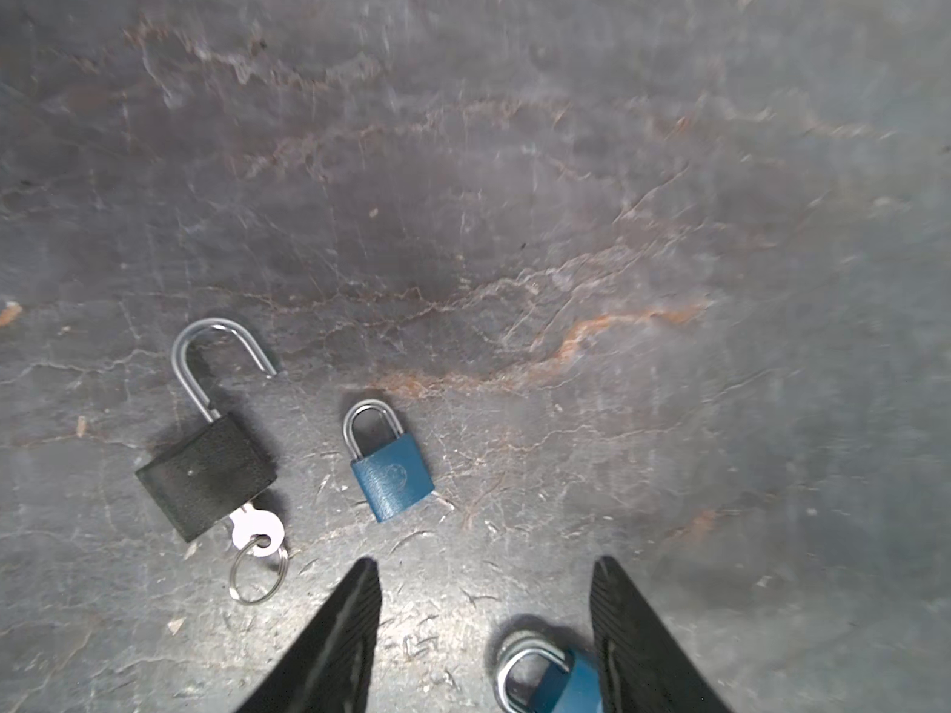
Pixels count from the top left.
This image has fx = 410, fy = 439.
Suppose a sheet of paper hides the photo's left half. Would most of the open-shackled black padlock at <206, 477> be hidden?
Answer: Yes.
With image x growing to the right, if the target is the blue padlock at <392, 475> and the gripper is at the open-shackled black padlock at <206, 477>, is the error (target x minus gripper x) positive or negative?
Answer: Positive.
